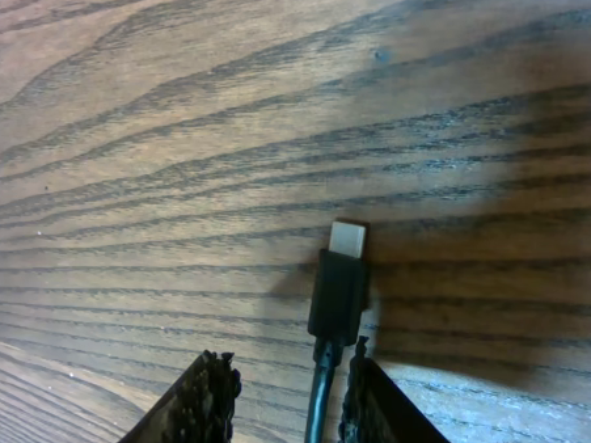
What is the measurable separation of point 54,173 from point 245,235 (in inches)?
2.99

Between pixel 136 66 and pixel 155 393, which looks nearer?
pixel 136 66

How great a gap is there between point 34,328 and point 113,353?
0.045 m

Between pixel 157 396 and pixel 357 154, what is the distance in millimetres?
112

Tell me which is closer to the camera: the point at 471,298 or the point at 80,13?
the point at 471,298

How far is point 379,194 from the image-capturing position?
0.311ft

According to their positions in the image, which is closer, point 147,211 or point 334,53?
point 334,53

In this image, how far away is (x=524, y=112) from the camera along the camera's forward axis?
79 mm

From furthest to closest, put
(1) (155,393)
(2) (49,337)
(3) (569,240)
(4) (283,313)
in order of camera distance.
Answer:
1. (2) (49,337)
2. (1) (155,393)
3. (4) (283,313)
4. (3) (569,240)

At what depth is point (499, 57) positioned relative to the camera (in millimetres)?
78

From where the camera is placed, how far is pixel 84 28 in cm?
12.0

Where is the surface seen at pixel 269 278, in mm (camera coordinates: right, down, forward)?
(-7, 15, 114)

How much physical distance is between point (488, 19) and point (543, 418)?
0.083 metres

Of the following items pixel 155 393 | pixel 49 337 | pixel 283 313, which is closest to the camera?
pixel 283 313

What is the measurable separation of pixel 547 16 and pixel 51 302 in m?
0.176

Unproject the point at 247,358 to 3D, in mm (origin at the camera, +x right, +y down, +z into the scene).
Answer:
(-14, 40, 125)

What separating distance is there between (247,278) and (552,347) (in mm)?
73

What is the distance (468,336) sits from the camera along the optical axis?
9.4 cm

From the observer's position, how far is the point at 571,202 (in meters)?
0.079

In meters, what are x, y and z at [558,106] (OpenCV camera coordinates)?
(0.047, -0.021, 0.076)

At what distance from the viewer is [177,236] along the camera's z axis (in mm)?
125

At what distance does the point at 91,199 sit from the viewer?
0.450ft

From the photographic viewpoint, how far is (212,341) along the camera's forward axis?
0.129 metres
